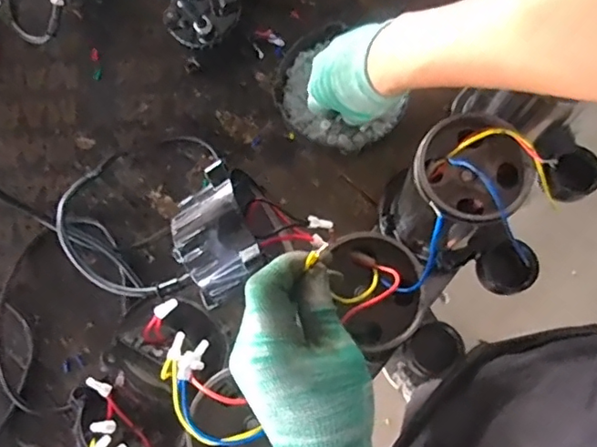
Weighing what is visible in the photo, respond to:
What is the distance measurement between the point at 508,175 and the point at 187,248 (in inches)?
10.39

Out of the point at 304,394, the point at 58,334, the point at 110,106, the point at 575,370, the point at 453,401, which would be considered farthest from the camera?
the point at 110,106

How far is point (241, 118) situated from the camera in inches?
24.97

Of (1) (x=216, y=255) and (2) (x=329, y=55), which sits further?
(2) (x=329, y=55)

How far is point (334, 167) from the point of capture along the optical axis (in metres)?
0.619

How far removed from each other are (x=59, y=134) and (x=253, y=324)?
1.424ft

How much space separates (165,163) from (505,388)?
0.428 m

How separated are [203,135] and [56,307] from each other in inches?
9.97

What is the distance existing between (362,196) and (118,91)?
12.56 inches

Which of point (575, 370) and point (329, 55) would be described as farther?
point (329, 55)

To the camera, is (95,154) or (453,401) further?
(95,154)

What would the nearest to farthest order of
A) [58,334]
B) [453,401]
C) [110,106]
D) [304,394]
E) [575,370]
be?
[304,394] → [575,370] → [453,401] → [58,334] → [110,106]

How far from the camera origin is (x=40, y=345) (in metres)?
0.573

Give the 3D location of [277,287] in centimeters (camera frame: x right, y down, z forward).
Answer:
(-1.3, 3.9, 33.2)

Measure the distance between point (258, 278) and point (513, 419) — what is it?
0.662ft

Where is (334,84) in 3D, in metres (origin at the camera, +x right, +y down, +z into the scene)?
(0.033, -0.130, 0.500)

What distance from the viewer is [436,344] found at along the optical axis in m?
0.530

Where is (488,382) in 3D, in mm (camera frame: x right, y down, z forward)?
(156, 131, 445)

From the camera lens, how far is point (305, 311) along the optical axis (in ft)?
1.113

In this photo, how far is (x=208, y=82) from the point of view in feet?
2.109

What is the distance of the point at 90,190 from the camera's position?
0.610 meters

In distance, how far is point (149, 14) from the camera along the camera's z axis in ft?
2.152

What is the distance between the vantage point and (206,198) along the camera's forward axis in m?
0.382
